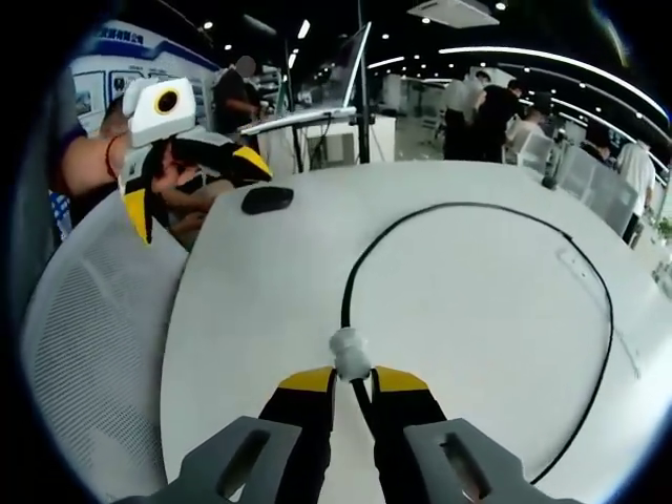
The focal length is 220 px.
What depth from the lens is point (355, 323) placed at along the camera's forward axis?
0.202 metres

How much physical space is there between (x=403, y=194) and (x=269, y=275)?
286 millimetres

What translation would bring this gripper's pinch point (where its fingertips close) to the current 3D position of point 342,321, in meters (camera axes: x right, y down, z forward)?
(-0.007, -0.006, 0.076)

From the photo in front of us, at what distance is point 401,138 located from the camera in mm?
3850

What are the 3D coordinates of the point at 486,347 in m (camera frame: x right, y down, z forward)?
(0.133, 0.081, 0.170)

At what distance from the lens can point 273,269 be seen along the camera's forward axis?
0.856 feet

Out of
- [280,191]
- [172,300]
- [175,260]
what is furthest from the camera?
[280,191]

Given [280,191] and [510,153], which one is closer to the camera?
[280,191]

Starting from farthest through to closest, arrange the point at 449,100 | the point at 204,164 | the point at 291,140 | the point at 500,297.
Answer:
the point at 449,100 → the point at 291,140 → the point at 500,297 → the point at 204,164

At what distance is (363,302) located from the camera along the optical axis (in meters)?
0.220

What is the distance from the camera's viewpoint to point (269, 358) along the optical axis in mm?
176

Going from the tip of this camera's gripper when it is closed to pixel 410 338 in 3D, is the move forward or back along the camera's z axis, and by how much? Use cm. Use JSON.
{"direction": "forward", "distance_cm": 6.1}

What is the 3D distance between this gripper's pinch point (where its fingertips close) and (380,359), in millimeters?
58

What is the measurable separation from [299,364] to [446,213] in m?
0.322

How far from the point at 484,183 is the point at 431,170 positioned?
14.8cm

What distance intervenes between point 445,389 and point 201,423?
0.210 meters

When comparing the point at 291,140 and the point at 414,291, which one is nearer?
the point at 414,291

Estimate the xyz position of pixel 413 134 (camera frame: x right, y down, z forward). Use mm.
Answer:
(1407, -2660, 3983)

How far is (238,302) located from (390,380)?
0.627ft

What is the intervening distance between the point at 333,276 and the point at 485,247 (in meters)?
0.221

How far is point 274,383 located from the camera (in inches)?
6.22

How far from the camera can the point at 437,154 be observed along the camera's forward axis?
10.529 feet

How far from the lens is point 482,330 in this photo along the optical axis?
7.25 inches

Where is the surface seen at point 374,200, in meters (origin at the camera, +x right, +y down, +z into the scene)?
(0.050, -0.110, 0.385)

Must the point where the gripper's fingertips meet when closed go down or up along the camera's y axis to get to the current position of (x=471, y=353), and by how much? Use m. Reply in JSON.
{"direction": "down", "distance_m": 0.022}

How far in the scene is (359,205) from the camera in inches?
14.56
